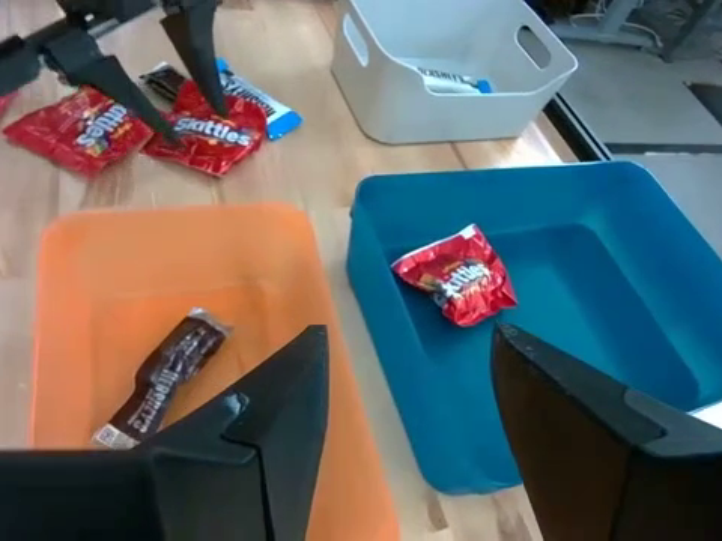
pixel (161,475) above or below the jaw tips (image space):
below
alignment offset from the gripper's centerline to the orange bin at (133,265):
left by 14.5 cm and down by 3.7 cm
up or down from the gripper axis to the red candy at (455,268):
down
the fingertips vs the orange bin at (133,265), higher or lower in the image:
lower
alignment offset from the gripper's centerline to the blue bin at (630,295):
right by 19.3 cm and down by 10.4 cm
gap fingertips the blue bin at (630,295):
34.4 cm
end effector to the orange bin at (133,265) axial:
15.5 cm
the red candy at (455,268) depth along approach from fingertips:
22.2 cm
